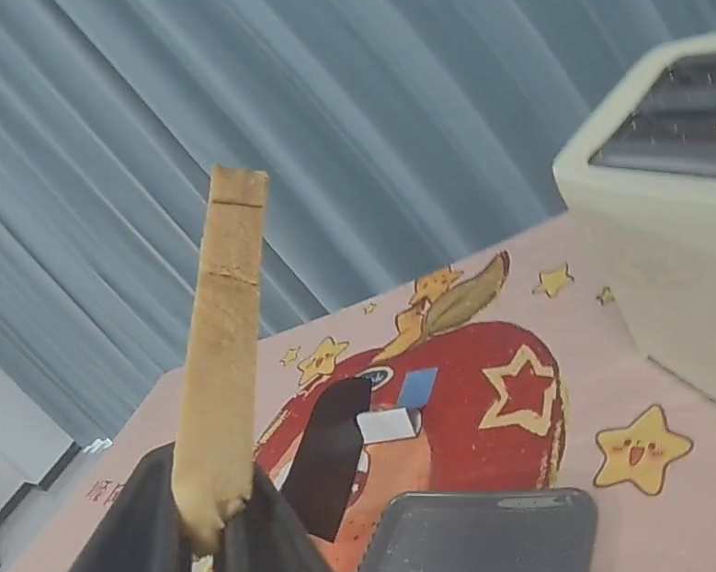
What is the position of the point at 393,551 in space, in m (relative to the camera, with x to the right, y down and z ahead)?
(0.034, 0.191, 0.337)

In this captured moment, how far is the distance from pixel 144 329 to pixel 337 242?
1.033 meters

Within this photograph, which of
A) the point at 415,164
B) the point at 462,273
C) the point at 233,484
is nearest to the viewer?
the point at 233,484

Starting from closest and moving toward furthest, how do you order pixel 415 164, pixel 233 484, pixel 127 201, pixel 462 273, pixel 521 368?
pixel 233 484 < pixel 521 368 < pixel 462 273 < pixel 415 164 < pixel 127 201

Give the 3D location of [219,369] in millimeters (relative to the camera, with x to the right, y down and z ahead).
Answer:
(-27, 17, 92)

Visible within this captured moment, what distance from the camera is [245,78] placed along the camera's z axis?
1024 mm

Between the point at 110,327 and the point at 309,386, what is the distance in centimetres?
166.9

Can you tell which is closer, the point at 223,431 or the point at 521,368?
the point at 223,431

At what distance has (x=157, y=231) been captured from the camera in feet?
4.702

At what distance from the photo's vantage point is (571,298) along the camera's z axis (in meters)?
0.425

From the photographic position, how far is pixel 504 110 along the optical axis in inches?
37.58

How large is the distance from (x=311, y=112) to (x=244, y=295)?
3.391ft

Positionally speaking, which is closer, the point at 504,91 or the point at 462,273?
the point at 462,273

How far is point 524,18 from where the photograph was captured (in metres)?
0.827

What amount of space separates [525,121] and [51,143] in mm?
1404

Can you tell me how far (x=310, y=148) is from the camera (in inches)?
43.86

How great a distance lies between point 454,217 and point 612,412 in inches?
33.96

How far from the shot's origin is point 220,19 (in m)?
0.957

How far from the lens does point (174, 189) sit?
4.242ft

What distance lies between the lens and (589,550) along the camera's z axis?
0.853ft

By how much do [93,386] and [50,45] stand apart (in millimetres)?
1991

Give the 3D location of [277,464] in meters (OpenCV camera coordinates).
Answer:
(-0.079, 0.192, 0.501)

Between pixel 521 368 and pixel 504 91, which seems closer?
pixel 521 368
